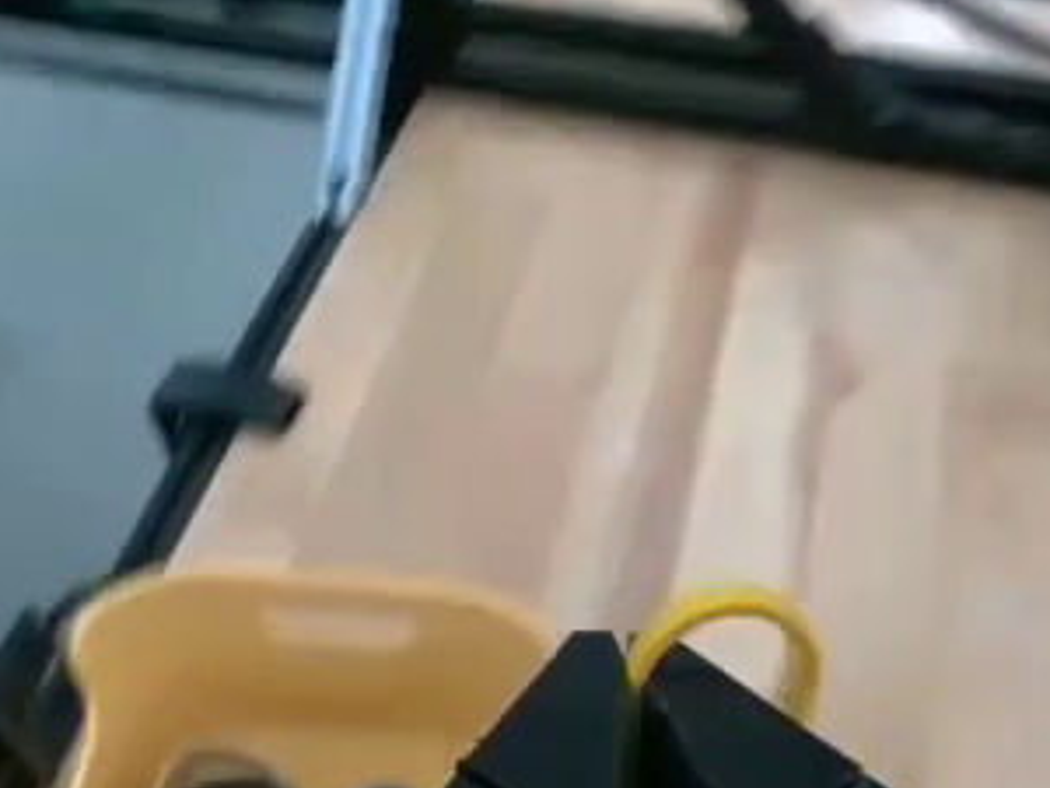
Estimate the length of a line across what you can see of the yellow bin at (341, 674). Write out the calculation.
True size ≈ 13.1 cm
Opposite edges: (81, 754), (520, 609)
Size in pixels = √((520 − 81)² + (754 − 609)²) = 462 px
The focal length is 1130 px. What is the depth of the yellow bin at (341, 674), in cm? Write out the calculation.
Depth = focal length × true size / size in pixels = 1130 × 13.1 / 462 = 32.0 cm
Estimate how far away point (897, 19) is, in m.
0.624
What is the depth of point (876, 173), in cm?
55.3
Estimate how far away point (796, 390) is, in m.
0.468
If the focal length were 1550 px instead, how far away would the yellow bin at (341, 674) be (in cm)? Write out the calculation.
Depth = focal length × true size / size in pixels = 1550 × 13.1 / 462 = 44.0 cm
